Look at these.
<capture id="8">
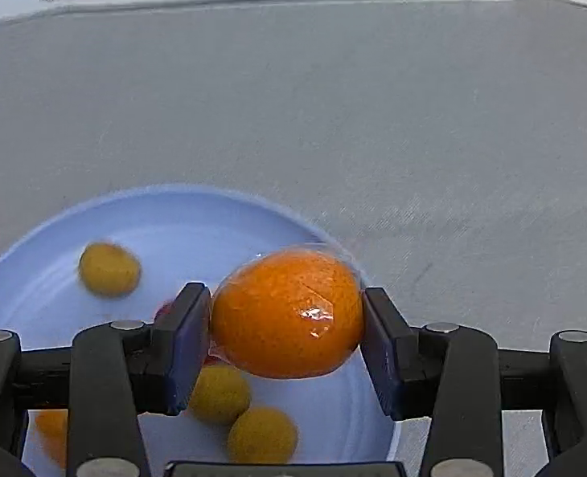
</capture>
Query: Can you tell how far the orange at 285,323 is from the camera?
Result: 13.6 cm.
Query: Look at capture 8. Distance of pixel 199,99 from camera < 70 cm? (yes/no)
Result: Yes.
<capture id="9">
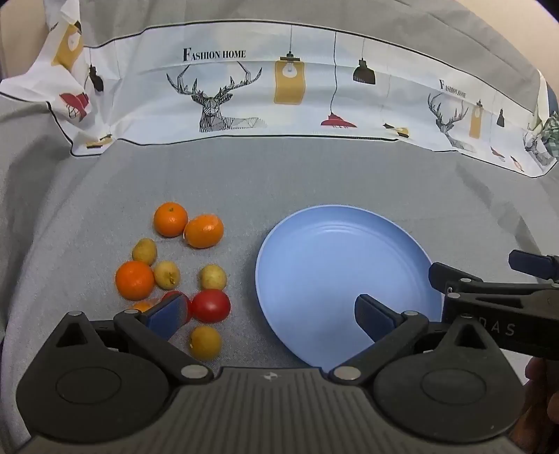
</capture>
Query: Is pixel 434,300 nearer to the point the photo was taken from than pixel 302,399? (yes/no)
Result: No.
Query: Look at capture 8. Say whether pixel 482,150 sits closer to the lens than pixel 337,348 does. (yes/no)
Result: No.
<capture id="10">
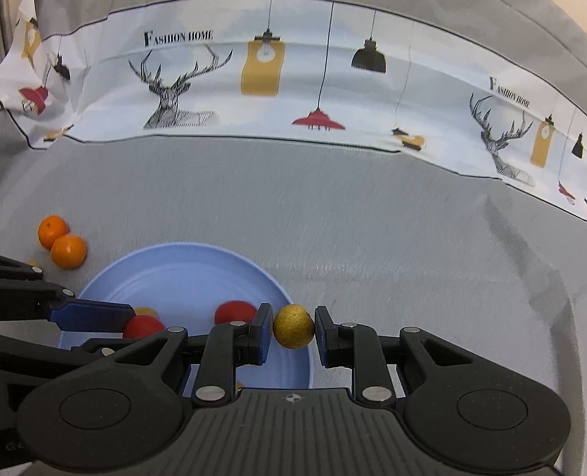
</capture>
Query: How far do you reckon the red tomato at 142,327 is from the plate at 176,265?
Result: 9.6 cm.
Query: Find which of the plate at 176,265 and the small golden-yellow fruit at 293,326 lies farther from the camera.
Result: The plate.
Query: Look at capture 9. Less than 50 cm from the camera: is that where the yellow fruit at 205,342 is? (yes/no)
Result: Yes.
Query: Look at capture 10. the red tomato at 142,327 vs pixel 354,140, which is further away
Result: Pixel 354,140.
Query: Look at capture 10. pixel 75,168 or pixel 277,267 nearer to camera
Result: Pixel 277,267.
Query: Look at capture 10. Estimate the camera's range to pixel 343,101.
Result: 42.9 cm.
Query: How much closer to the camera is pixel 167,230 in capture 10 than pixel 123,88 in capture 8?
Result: 10.5 cm.
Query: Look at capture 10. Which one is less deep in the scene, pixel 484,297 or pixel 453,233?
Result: Pixel 484,297.
